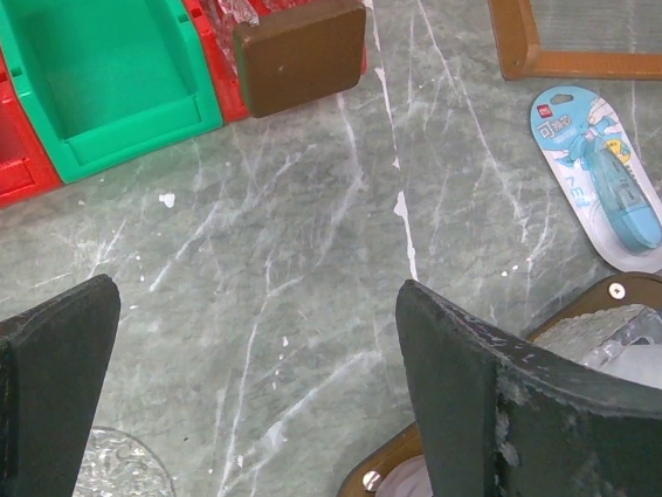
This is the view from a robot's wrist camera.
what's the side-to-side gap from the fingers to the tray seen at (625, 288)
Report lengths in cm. 25.3 cm to the right, roughly.
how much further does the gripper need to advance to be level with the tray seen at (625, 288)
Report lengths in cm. About 11.3 cm along the axis.
